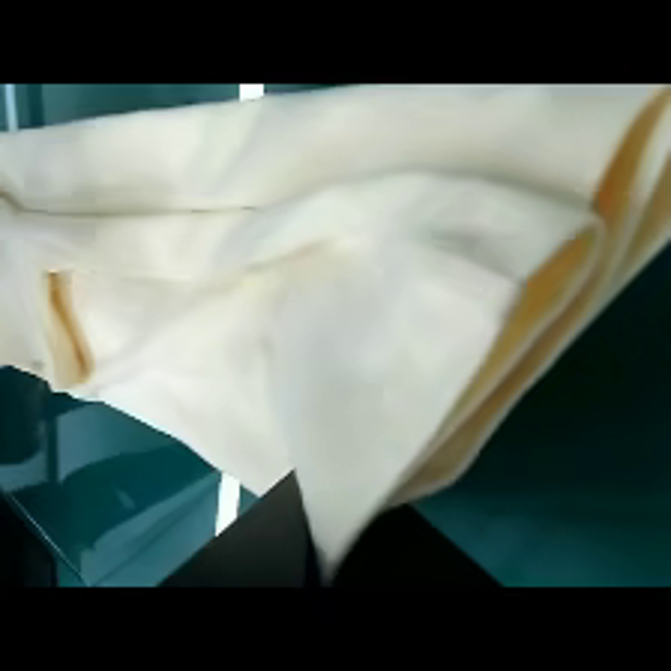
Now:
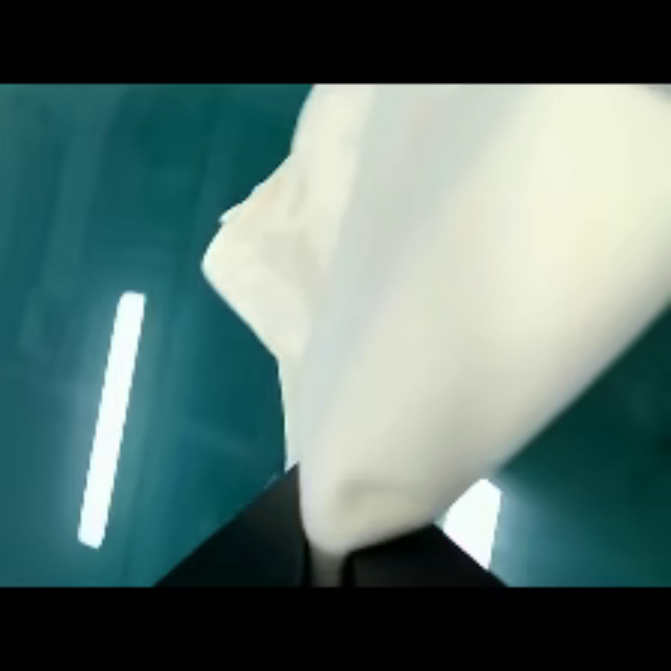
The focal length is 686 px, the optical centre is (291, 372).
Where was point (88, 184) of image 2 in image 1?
out of view
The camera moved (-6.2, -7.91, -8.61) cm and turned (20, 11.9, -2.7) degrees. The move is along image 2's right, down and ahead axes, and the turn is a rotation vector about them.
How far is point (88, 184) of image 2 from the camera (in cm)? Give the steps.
In image 1: out of view, so can't triangulate
Depth ≈ 38.8 cm
